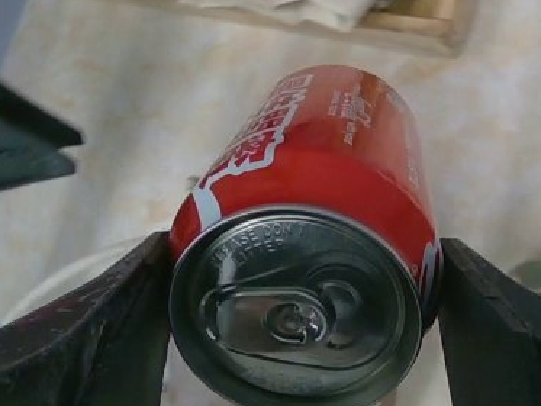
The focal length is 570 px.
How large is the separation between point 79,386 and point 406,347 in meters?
0.066

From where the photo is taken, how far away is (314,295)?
0.378ft

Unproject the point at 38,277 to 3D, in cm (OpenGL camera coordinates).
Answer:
(-26.7, -8.5, -69.4)

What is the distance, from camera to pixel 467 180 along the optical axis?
477 millimetres

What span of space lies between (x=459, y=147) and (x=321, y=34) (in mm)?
183

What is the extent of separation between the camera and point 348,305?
0.382 ft

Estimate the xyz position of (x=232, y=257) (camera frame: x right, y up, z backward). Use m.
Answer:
(-0.007, -0.011, -0.118)

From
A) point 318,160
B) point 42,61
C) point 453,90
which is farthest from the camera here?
point 42,61

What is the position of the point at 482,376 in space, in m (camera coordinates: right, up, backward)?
(0.039, -0.032, -0.102)

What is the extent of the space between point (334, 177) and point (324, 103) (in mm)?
36

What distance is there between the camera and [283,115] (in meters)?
0.139

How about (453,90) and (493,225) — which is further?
(453,90)

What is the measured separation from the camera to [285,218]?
11.1cm

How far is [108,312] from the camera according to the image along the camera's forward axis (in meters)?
0.097

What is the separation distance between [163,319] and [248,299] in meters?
0.020

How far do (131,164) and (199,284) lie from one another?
55.2cm

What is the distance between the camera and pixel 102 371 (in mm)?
89

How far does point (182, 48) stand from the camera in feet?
2.110

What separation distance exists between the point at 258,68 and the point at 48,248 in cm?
32.7

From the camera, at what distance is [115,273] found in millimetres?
114

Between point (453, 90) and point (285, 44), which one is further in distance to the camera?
point (285, 44)

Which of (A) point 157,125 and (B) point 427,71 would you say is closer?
(B) point 427,71

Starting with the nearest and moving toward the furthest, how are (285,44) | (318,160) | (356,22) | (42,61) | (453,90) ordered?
(318,160) → (356,22) → (453,90) → (285,44) → (42,61)
